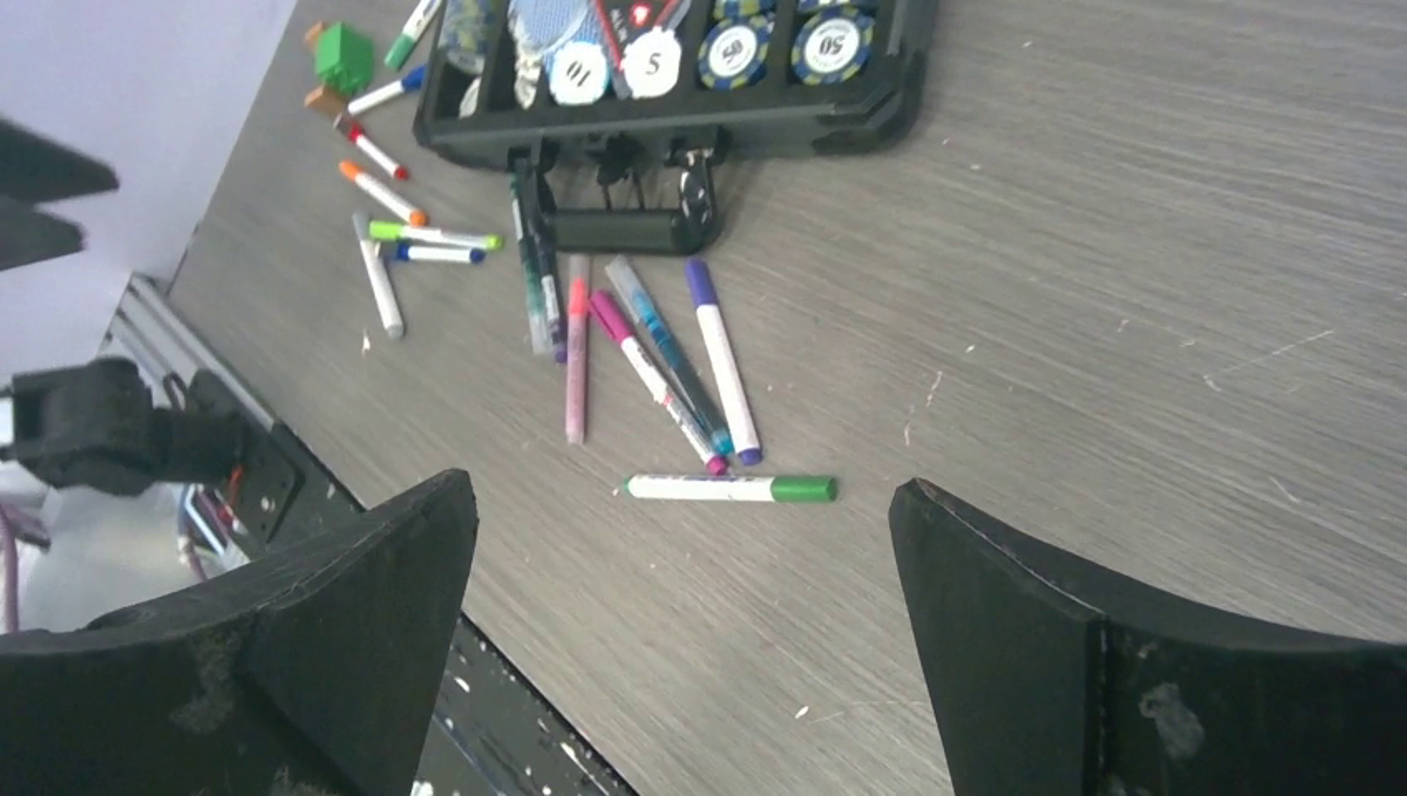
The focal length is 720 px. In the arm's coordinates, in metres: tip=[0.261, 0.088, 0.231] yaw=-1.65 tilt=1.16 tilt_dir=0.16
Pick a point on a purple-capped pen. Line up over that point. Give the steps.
Purple-capped pen: pixel (608, 315)
Spot straight below the gripper: (903, 535)
Error right in the picture: about -0.164 m
Error up in the picture: about 0.133 m
Picture right, in the arm's axes = (cos(yaw), sin(yaw)) = (cos(-1.65), sin(-1.65)) = (-0.079, -0.997)
Picture up, in the arm's axes = (-sin(yaw), cos(yaw)) = (0.997, -0.079)
Move = error right * picture right + error up * picture up = -0.164 * (-0.079, -0.997) + 0.133 * (0.997, -0.079) = (0.146, 0.153) m
New position = tip + move = (0.261, 0.088) + (0.146, 0.153) = (0.407, 0.241) m
Distance to move = sqrt(0.146^2 + 0.153^2) = 0.211 m
Lined up before the move (within 0.02 m)? 0.211 >= 0.02, so no
